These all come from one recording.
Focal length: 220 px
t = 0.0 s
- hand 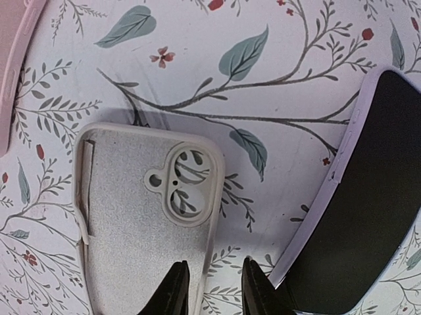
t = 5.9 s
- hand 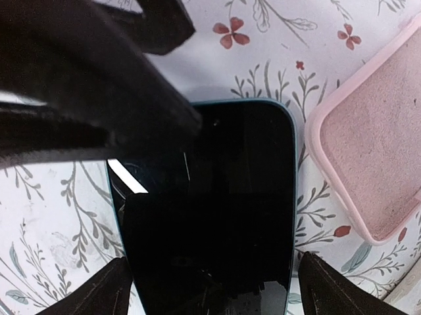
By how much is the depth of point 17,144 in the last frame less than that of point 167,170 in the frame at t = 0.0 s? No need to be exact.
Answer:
8 cm.
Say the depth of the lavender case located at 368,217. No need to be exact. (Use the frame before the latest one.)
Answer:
10 cm.
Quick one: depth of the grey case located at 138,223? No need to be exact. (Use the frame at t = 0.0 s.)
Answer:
11 cm.
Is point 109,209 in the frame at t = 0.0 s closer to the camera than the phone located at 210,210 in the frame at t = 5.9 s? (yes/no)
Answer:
No.
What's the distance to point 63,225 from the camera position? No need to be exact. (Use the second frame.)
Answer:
9 cm.
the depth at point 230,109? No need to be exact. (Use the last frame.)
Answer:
8 cm.
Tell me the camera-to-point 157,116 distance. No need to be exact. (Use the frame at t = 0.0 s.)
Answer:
10 cm.
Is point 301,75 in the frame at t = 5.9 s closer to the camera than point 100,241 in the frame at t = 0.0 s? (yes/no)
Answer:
Yes.
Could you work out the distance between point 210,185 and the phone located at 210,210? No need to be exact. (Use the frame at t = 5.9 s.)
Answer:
1 cm.
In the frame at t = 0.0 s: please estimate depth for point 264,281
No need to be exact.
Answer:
7 cm.
